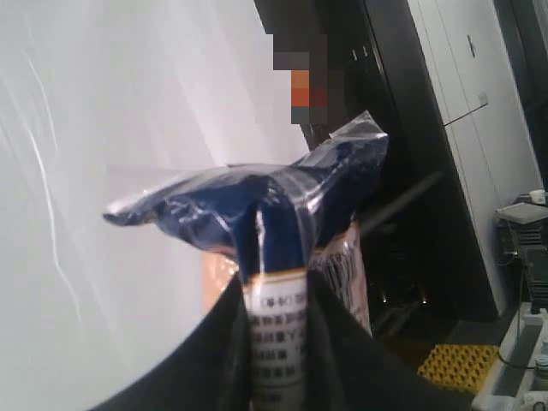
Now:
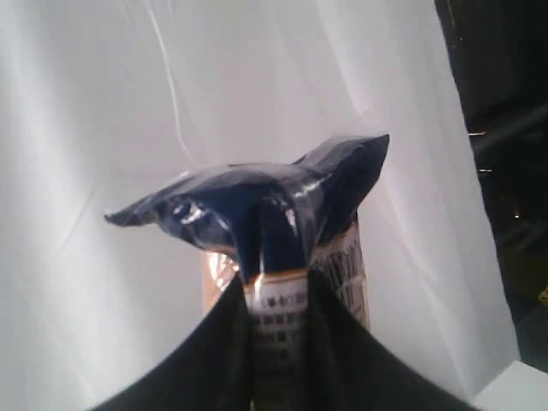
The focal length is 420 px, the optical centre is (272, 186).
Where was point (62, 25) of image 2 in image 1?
out of view
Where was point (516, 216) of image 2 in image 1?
[384, 300]
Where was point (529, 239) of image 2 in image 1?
[398, 322]
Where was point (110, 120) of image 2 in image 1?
out of view
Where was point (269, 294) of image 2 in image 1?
moved
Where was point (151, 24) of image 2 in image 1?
[33, 146]
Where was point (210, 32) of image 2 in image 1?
[96, 153]
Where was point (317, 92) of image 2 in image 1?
hidden
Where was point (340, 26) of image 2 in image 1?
[223, 148]
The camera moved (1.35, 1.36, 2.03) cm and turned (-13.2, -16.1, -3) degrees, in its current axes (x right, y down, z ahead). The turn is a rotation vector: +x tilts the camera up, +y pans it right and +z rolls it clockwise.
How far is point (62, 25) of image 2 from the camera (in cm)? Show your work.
Match in image 1: out of view, so can't triangulate
Estimated depth ≈ 39.2 cm
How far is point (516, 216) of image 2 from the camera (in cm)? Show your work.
Match in image 1: (384, 300)
Lens distortion: small
Without the rotation = (384, 300) rotated by (13.2, 16.1, 3) degrees = (513, 217)
Disparity in x = 513 − 516 = -3 px, too small to triangulate
Estimated depth ≈ 283.1 cm
